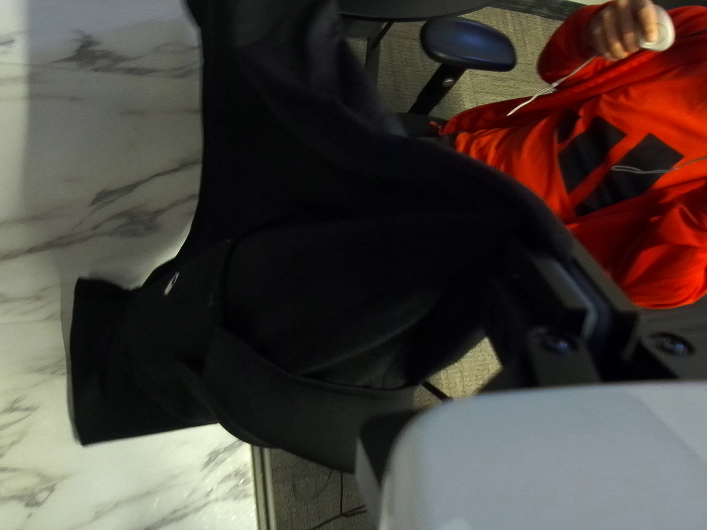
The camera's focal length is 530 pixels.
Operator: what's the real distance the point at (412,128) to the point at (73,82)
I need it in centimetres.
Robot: Around 85.3 centimetres, point to point.
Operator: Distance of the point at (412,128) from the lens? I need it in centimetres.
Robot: It's roughly 132.5 centimetres from the lens.
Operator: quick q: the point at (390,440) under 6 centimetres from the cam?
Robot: no
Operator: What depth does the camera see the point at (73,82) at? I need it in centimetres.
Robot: 63.3 centimetres, roughly.
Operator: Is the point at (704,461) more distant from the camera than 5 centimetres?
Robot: yes
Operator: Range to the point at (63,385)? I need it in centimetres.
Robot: About 54.9 centimetres.
